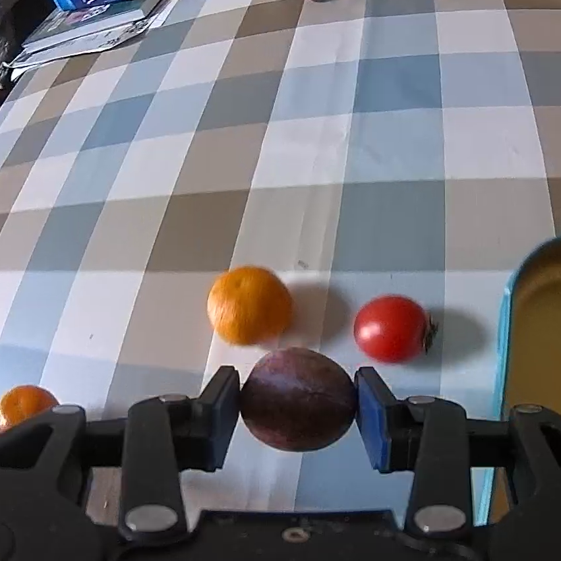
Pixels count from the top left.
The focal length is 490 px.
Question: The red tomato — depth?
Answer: The depth is 22.1 cm.

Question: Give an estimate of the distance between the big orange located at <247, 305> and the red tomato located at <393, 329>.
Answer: They're about 7.3 cm apart.

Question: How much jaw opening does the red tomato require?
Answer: Looks like 3.5 cm.

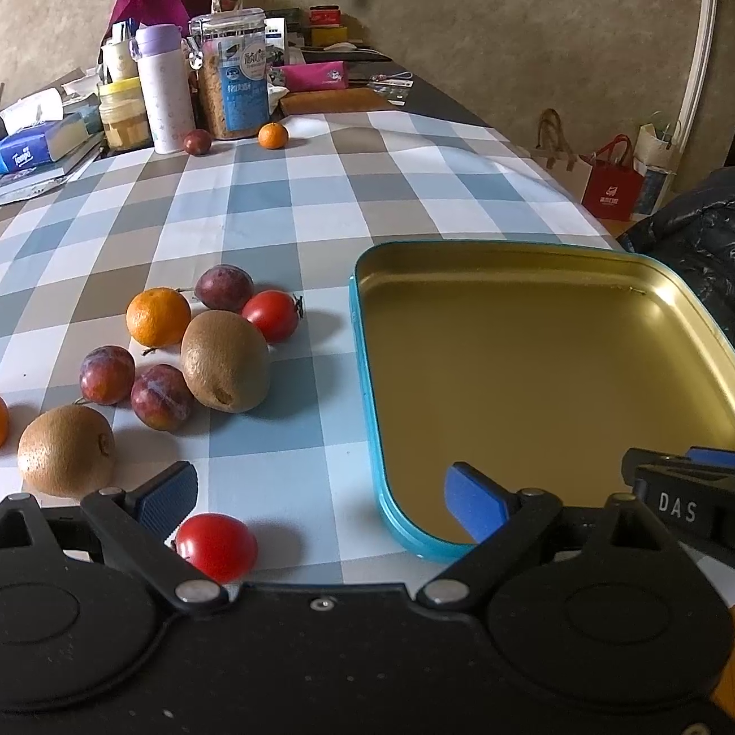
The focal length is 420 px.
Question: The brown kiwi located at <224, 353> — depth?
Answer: The depth is 21.2 cm.

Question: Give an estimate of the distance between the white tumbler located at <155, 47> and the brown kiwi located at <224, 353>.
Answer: They're about 47.0 cm apart.

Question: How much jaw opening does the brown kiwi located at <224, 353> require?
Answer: Looks like 4.7 cm.

